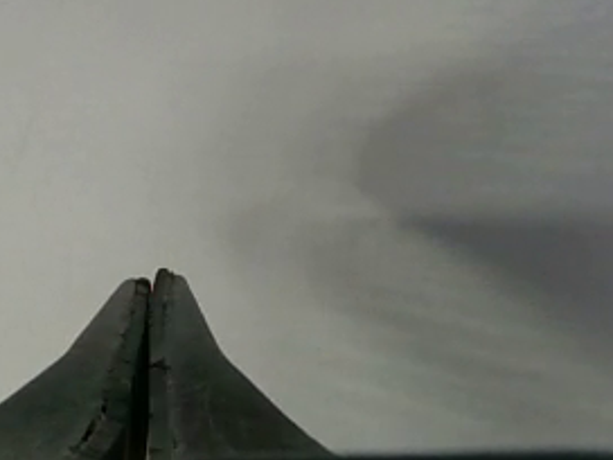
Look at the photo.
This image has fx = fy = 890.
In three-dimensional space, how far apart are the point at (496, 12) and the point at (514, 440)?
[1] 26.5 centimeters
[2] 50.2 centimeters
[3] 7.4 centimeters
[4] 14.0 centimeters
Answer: 3
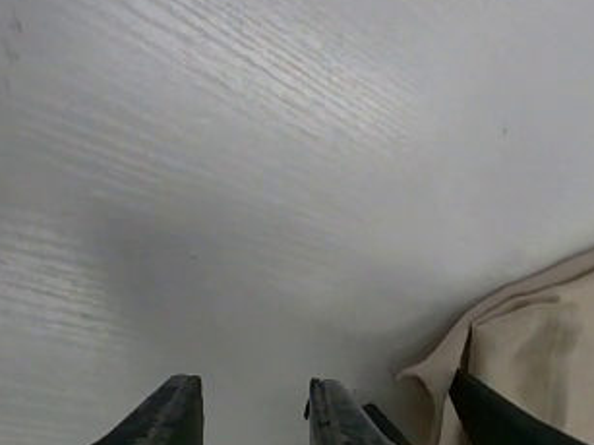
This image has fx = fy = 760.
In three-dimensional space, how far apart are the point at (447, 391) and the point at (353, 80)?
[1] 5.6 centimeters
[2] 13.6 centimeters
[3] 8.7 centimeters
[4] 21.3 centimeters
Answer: 2
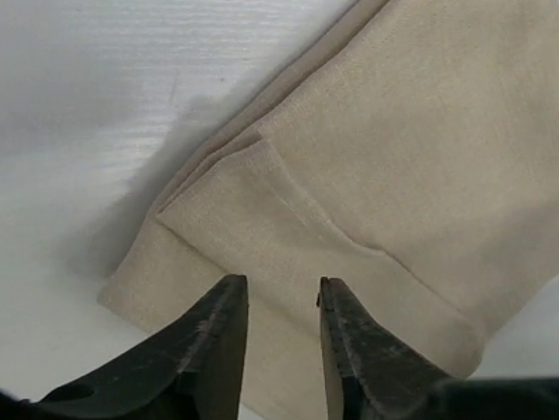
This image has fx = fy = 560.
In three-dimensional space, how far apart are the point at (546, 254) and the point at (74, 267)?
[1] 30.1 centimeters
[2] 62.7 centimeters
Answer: 1
